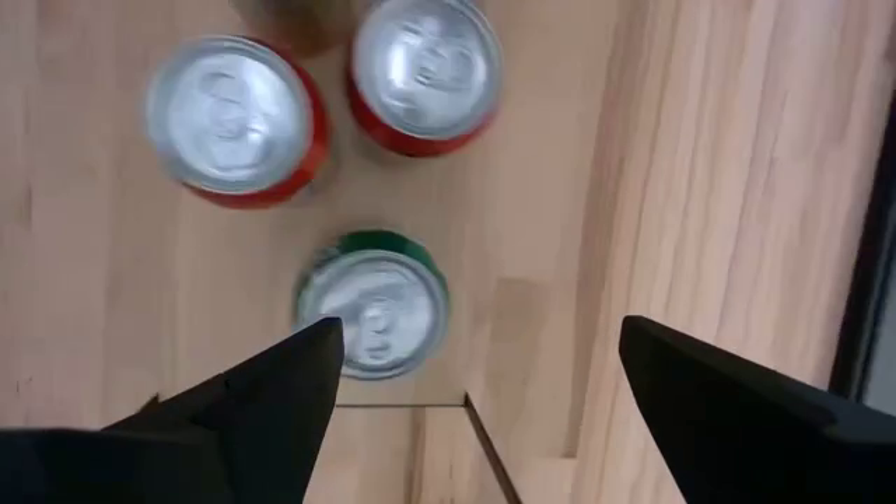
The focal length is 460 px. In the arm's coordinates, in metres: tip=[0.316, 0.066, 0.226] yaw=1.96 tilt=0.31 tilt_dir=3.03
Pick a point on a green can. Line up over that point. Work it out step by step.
Green can: at (373, 311)
Where the gripper would land: (444, 285)
Error right in the picture ≈ -0.028 m
Error up in the picture ≈ -0.009 m
Picture right, in the arm's axes = (cos(yaw), sin(yaw)) = (cos(1.96), sin(1.96)) = (-0.379, 0.925)
Picture up, in the arm's axes = (-sin(yaw), cos(yaw)) = (-0.925, -0.379)
Move = error right × picture right + error up × picture up = -0.028 × (-0.379, 0.925) + (-0.009) × (-0.925, -0.379) = (0.019, -0.022) m
Target = tip + move = (0.316, 0.066) + (0.019, -0.022) = (0.335, 0.044) m
Distance to move = √(0.019² + (-0.022)²) = 0.029 m
Lined up before moving (within 0.02 m)? 0.029 ≥ 0.02, so no
